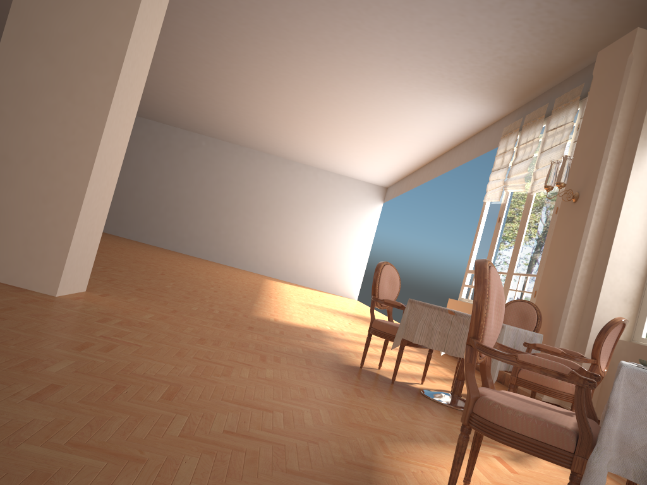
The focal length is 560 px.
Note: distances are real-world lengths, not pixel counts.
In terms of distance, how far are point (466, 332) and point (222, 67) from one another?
8660 millimetres

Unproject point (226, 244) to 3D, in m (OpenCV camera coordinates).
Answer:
(-3.25, -0.15, 18.77)

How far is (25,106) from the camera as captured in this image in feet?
13.7

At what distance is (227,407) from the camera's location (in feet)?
8.33

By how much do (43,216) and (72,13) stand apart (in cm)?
154

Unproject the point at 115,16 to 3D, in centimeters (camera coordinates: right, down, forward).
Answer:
(-157, -176, 423)

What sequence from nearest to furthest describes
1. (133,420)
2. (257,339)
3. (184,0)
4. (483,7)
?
(133,420) < (257,339) < (483,7) < (184,0)

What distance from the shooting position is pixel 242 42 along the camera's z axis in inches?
366

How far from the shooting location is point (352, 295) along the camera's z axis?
1911 centimetres

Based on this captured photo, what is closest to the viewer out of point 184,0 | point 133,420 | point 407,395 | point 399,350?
point 133,420

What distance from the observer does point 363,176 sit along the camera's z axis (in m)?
18.3

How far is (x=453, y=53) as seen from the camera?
24.9 ft

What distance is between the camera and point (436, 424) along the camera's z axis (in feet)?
11.1

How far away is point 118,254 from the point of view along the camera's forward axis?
33.8 ft

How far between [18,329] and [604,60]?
5299mm

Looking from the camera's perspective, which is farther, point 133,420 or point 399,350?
point 399,350

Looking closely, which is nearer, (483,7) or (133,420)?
(133,420)

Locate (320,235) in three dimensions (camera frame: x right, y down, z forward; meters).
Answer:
(-0.12, -0.48, 19.04)

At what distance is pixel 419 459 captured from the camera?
254 cm

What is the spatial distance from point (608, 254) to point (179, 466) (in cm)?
405

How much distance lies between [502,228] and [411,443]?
5706 mm

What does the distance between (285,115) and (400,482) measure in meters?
11.9

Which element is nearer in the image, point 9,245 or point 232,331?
point 9,245
